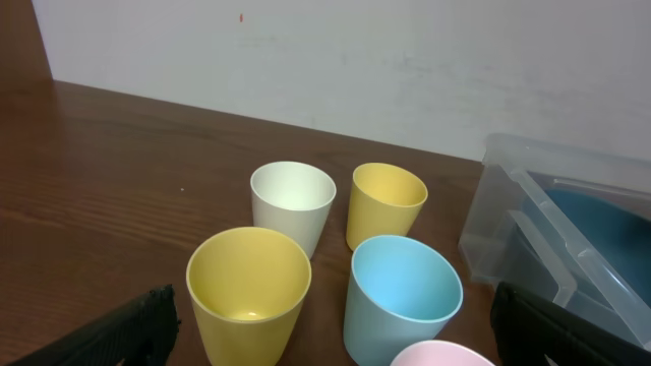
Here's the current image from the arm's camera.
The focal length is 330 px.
Would the gripper's fingertips stop short of the blue cup near <405, 290> on a forward move of 50mm? yes
The gripper won't move. Which way, right or left in this image, does the blue cup near <405, 290> have to travel to get in line with it? left
What depth direction, closer to the camera or farther from it, takes the pink cup near <425, 350> to the yellow cup near <390, 191>? farther
To get to the pink cup near <425, 350>, does the yellow cup near <390, 191> need to travel up or down in the frame? down
Would translating the gripper in the image's +x direction increase its horizontal distance from the pink cup near <425, 350>? no
Does the yellow cup near <390, 191> show up to the right of the hand in the frame? yes
Given the blue cup near <405, 290>, is the pink cup near <425, 350> down or up from it in the picture? down
